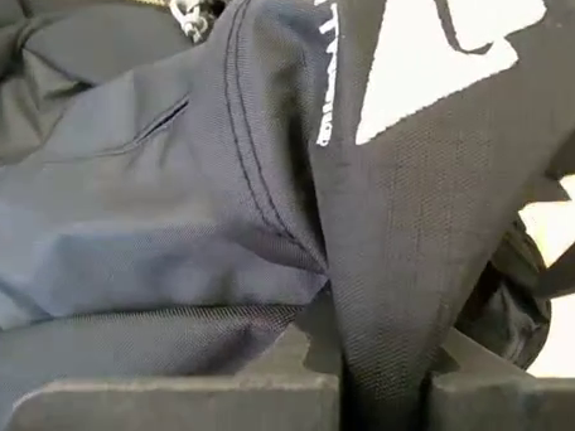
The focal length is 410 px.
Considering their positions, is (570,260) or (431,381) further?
(570,260)

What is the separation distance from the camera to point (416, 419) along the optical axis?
0.06 m

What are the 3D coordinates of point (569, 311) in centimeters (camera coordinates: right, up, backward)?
(26.4, -9.0, -35.9)

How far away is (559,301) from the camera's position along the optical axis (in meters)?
0.36

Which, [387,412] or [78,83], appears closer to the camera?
[387,412]

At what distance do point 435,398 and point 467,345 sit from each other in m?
0.01

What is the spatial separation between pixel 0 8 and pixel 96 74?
0.279 ft

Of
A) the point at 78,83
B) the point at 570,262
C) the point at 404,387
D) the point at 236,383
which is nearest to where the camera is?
the point at 236,383

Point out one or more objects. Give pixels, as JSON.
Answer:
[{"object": "pale triangular logo", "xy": [441, 45]}]

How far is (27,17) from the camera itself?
11.74 inches

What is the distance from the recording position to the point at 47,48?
28.1cm

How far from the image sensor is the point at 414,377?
0.06 meters

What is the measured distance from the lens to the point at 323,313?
0.260ft

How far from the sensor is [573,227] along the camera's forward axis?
37.9 centimetres

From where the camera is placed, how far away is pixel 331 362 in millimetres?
61

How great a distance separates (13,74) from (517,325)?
0.37m

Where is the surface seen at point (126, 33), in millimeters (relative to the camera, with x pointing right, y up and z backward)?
(-110, 126, -291)
